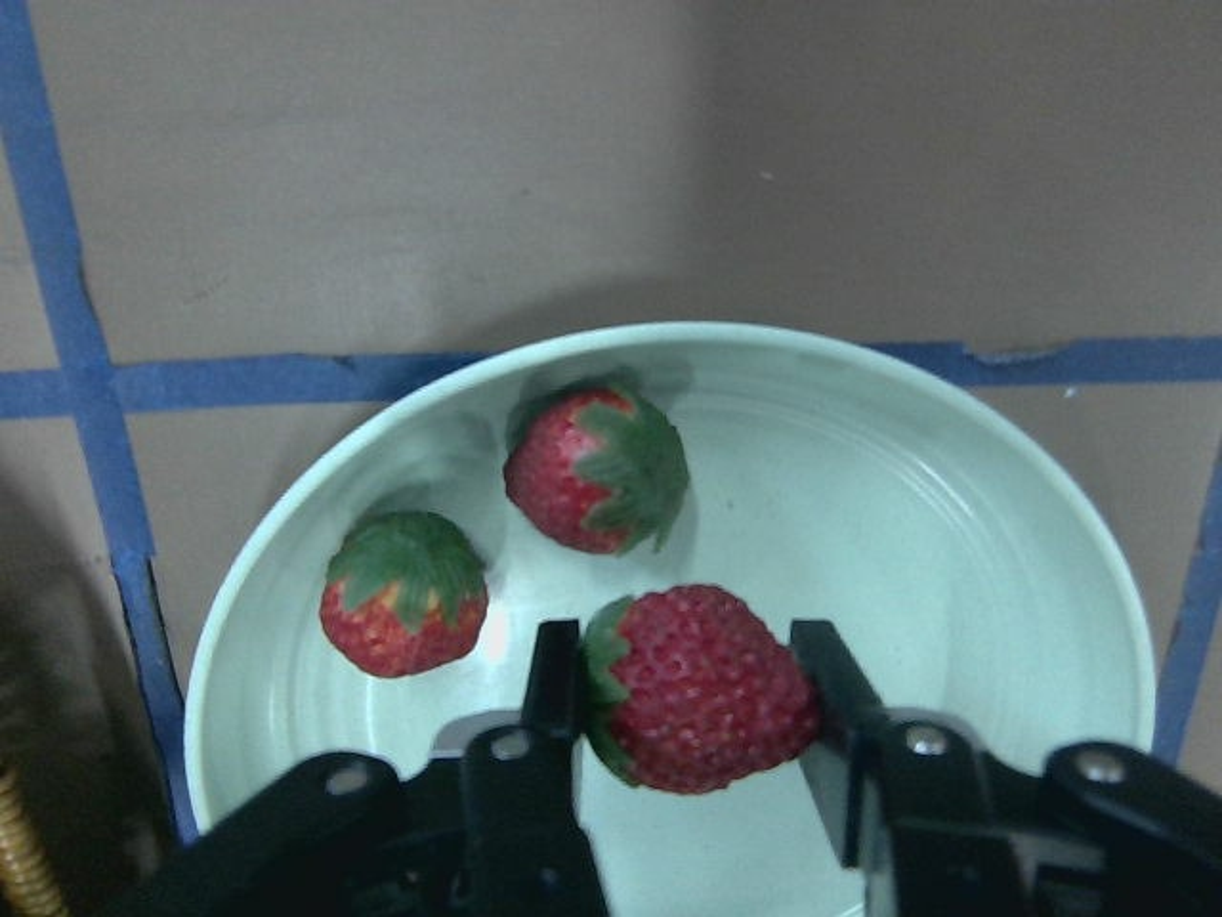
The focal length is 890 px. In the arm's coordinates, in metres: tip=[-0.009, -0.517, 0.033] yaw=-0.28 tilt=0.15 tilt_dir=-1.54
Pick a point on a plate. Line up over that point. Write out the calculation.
Plate: at (863, 497)
Spot straight below the gripper: (690, 672)
Error right in the picture ≈ 0.038 m
Error up in the picture ≈ 0.020 m
Picture right, in the arm's axes = (cos(yaw), sin(yaw)) = (cos(-0.28), sin(-0.28)) = (0.961, -0.276)
Picture up, in the arm's axes = (-sin(yaw), cos(yaw)) = (0.276, 0.961)
Move = error right × picture right + error up × picture up = 0.038 × (0.961, -0.276) + 0.020 × (0.276, 0.961) = (0.042, 0.009) m
New position = tip + move = (-0.009, -0.517) + (0.042, 0.009) = (0.033, -0.508) m
Length of the move = √(0.042² + 0.009²) = 0.043 m
Lined up before the move (within 0.02 m)? 0.043 ≥ 0.02, so no
